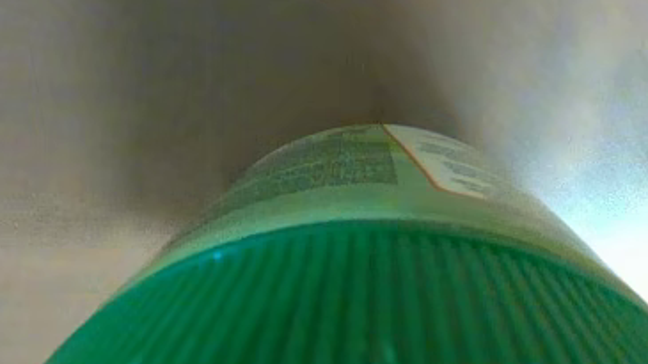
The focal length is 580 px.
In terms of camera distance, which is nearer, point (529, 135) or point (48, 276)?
point (529, 135)

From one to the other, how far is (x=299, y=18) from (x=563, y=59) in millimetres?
57

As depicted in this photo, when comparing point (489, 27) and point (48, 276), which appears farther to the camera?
point (48, 276)

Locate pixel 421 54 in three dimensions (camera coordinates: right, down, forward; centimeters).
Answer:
(2.1, -2.7, 12.5)

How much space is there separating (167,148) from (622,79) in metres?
0.102

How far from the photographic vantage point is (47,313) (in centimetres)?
14.9

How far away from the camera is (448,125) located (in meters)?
0.127

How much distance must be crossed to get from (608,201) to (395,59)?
2.25 inches

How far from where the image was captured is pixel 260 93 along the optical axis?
0.432ft

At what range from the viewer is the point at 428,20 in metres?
0.124

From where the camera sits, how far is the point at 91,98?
137mm

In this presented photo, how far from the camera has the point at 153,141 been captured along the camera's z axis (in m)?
0.137

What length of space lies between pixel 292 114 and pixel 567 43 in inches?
2.41

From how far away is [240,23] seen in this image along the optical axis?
130 millimetres

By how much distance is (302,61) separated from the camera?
0.424 feet

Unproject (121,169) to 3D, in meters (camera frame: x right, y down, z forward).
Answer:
(-0.047, -0.003, 0.139)

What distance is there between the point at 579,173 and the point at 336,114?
5.6 centimetres

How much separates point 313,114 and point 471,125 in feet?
0.115

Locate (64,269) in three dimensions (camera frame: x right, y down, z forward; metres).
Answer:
(-0.064, 0.022, 0.146)

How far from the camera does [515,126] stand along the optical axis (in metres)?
0.125
